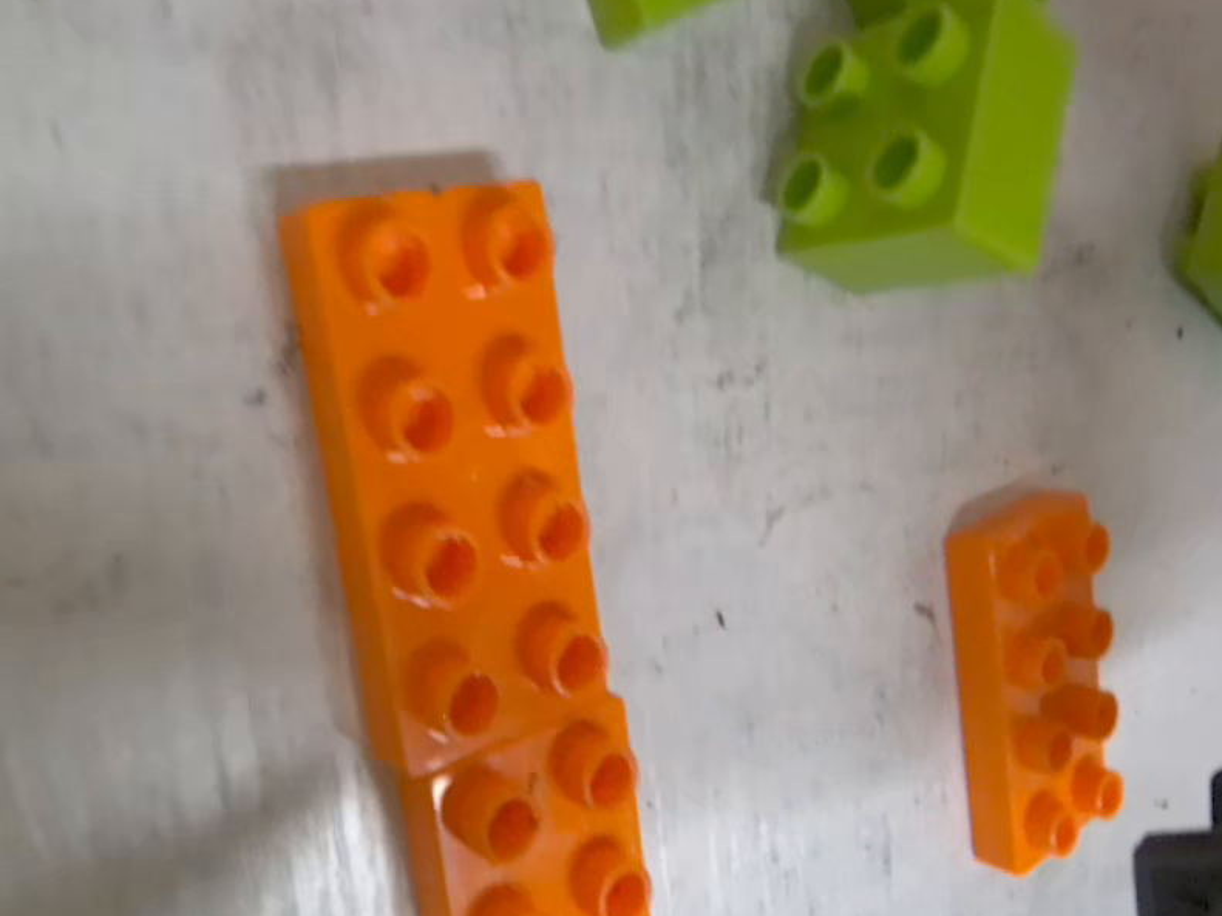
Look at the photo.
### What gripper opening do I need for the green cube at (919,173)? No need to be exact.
~0.04 m.

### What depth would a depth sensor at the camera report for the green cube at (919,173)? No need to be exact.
~0.13 m.

